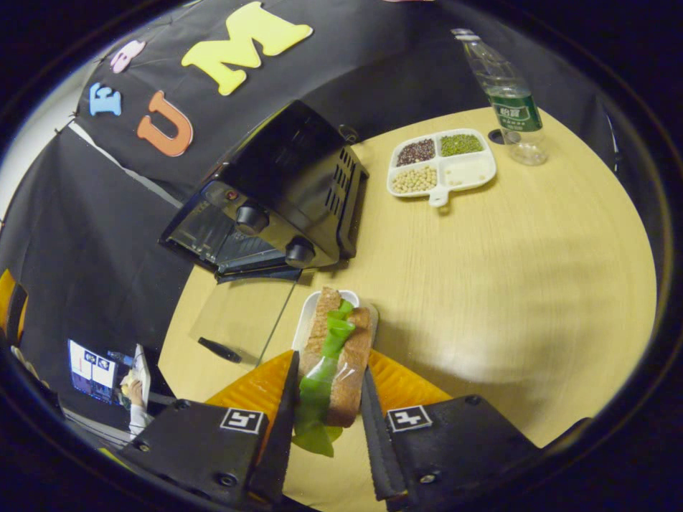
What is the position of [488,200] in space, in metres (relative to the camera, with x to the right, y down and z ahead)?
(0.165, -0.070, 0.210)

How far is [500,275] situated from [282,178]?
0.23 meters

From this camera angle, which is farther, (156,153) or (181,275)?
(181,275)

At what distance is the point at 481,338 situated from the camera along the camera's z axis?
0.492 ft

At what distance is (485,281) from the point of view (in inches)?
6.86

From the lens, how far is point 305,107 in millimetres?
272

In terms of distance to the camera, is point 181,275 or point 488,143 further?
point 181,275

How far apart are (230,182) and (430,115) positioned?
0.48m

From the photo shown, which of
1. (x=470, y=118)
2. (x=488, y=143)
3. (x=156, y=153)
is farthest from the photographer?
(x=156, y=153)

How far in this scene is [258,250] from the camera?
1.279ft

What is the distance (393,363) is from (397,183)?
0.831 feet

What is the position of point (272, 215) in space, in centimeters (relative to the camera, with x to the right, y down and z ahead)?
(-6.4, -4.4, 20.7)

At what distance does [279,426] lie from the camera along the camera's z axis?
2.41 inches

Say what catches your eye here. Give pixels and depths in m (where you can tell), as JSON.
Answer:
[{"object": "pale wooden counter", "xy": [502, 284], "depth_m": 0.162}, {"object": "sandwich", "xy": [330, 363], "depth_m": 0.110}, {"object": "clear water bottle", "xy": [506, 97]}, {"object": "small white plate", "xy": [311, 318]}, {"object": "electric oven", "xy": [280, 205], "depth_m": 0.209}, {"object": "white divided dish", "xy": [441, 169], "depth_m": 0.251}]

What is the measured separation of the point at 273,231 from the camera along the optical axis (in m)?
0.23

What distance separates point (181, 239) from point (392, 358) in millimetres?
437

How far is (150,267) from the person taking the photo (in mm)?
857

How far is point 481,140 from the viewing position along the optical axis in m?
0.23
